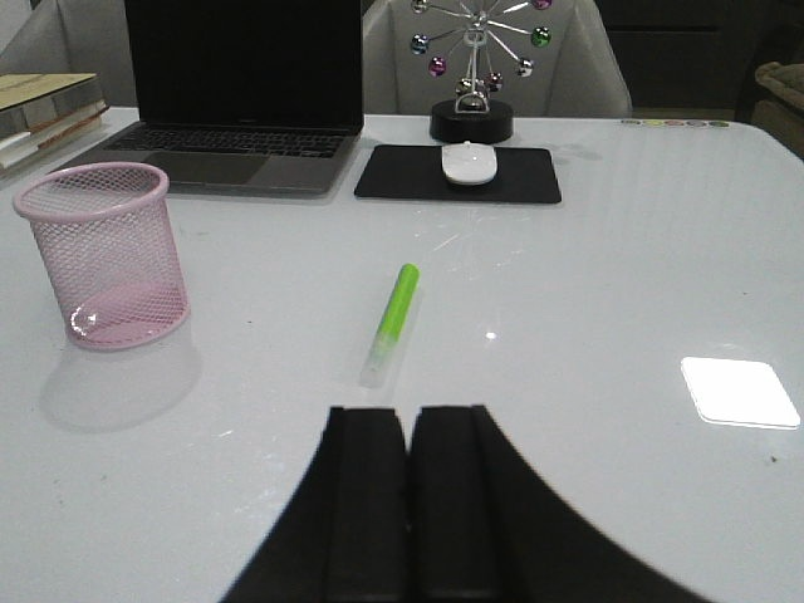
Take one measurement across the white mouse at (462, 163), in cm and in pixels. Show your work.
Actual size ≈ 5.8 cm
Opposite edges: (441, 163), (498, 163)
Size in pixels = 498 − 441 = 57 px
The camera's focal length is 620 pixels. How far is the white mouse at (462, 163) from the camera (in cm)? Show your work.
Depth = focal length × actual size / size in pixels = 620 × 5.8 / 57 = 63.1 cm
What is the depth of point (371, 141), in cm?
78.1
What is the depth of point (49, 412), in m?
0.360
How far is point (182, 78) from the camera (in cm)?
80.1
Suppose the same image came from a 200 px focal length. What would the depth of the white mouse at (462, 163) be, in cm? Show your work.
Depth = focal length × actual size / size in pixels = 200 × 5.8 / 57 = 20.4 cm
